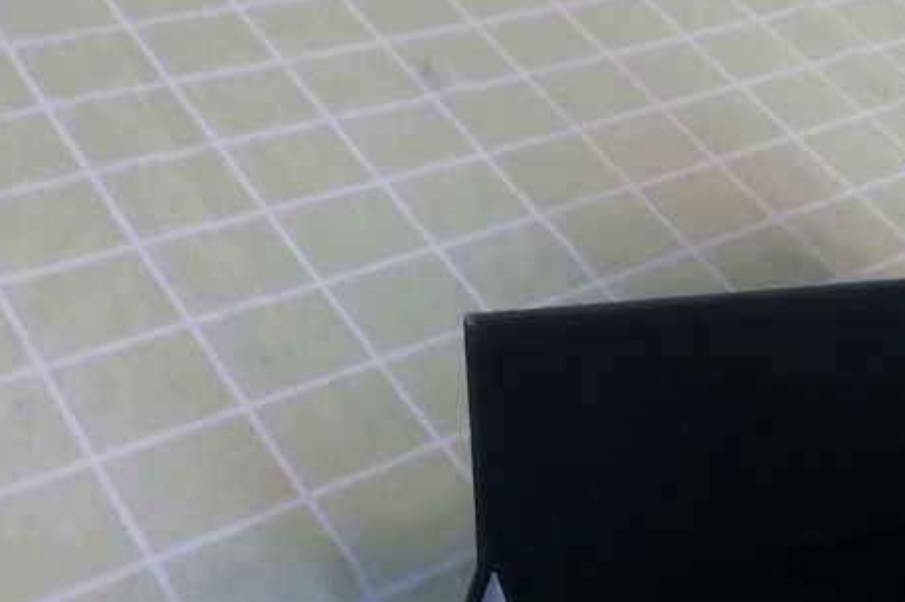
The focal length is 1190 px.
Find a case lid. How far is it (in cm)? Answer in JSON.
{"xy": [711, 432], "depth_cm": 32.0}
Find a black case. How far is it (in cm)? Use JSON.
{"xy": [723, 482], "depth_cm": 32.4}
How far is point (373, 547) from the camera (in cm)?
34.9
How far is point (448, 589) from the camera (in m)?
0.347
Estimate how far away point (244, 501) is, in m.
0.352
